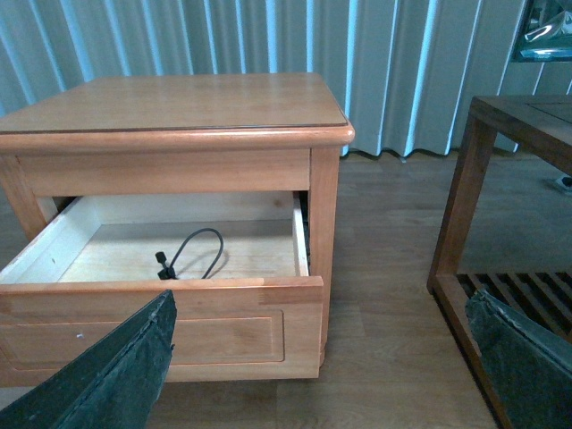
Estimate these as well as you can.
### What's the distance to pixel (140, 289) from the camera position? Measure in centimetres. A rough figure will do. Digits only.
33

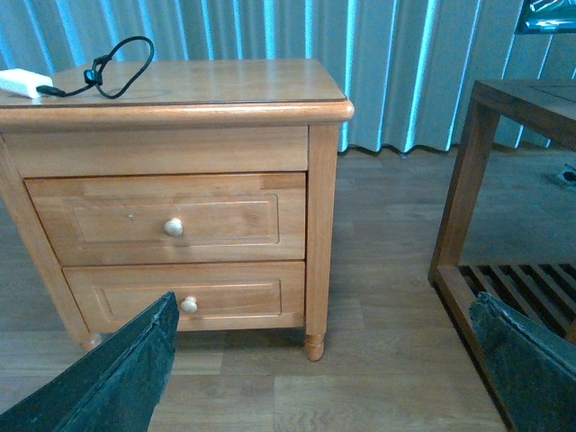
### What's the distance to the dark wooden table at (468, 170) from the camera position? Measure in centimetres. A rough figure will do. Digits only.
70

